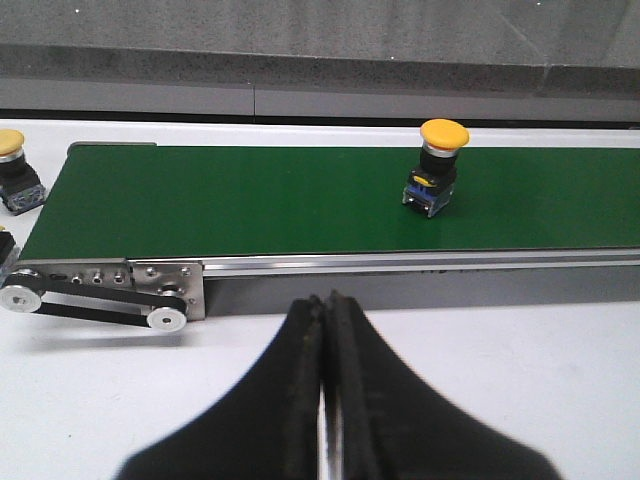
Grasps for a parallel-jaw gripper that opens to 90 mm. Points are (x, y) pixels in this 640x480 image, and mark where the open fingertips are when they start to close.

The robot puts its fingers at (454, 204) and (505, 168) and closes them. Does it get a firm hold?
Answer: No

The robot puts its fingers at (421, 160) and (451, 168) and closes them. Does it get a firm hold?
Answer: No

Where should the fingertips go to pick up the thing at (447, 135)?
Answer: [[400, 155], [472, 172]]

